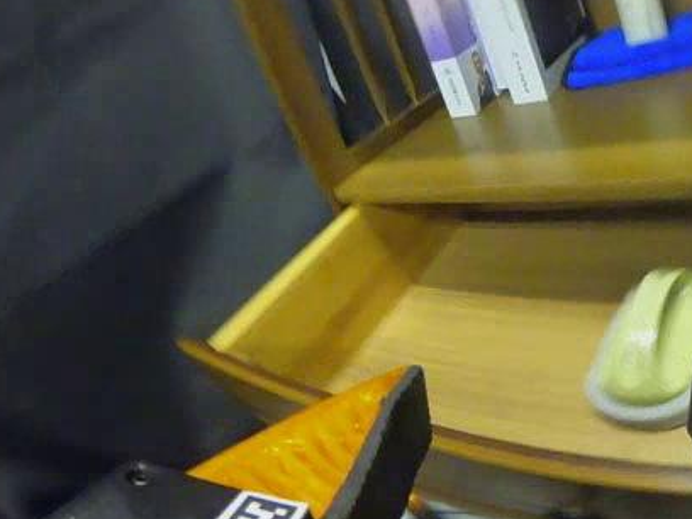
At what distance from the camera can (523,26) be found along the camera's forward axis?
0.403 meters

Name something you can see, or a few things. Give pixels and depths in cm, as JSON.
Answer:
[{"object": "blue cloth", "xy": [643, 55], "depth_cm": 38.0}, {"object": "handle", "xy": [660, 341], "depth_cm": 26.6}]

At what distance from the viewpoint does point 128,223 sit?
959 millimetres

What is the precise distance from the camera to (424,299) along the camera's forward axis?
1.569ft

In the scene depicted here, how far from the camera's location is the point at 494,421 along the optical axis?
333mm

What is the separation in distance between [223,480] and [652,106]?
378mm

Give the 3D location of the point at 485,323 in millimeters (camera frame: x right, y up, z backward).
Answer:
(104, -57, -416)

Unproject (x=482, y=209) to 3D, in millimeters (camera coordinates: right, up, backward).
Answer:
(137, 57, -545)

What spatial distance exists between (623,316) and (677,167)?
0.344 ft

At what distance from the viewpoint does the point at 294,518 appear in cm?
8.5

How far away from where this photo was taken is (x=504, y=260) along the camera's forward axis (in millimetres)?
466

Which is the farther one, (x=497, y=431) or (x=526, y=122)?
(x=526, y=122)

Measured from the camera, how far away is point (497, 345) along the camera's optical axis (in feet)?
1.280

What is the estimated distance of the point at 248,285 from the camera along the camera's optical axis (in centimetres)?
108.7

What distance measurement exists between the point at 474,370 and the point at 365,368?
9.5 cm

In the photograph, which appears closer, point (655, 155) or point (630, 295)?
point (655, 155)

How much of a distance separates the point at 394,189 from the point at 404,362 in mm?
151

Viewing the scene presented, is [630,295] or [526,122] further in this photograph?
[526,122]
